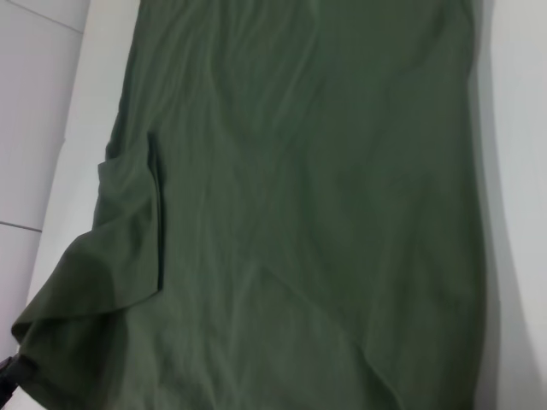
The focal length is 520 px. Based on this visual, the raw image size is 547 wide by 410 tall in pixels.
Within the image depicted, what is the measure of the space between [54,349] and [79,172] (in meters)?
0.348

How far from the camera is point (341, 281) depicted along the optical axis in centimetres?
27.3

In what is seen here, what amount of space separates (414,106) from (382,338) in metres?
0.116

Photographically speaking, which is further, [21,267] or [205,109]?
[21,267]

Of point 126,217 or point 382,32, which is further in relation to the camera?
point 126,217

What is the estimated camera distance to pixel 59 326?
479 millimetres

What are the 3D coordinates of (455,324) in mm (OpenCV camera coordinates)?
(76, 50, 225)

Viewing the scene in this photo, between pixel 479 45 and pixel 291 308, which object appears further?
pixel 291 308

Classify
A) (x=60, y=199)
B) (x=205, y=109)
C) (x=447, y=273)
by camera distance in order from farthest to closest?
(x=60, y=199) → (x=205, y=109) → (x=447, y=273)

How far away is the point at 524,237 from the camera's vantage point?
0.710 feet

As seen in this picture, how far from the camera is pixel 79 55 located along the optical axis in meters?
0.993

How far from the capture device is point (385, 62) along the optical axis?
0.923ft

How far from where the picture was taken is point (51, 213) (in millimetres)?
837

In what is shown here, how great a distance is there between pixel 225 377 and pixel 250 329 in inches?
1.47

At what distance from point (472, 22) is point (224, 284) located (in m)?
0.219

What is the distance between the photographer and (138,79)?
62.8cm

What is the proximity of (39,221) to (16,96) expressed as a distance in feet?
0.730

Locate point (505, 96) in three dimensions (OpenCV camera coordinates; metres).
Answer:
(0.101, -0.050, 0.232)

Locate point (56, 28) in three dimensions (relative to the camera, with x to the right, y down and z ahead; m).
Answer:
(-0.412, -0.333, 0.974)

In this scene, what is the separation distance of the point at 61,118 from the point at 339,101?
77.9 cm

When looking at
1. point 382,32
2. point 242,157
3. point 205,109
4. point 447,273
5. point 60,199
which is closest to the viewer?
point 447,273

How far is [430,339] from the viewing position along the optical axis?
22.8 cm

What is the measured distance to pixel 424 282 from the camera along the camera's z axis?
0.237 metres
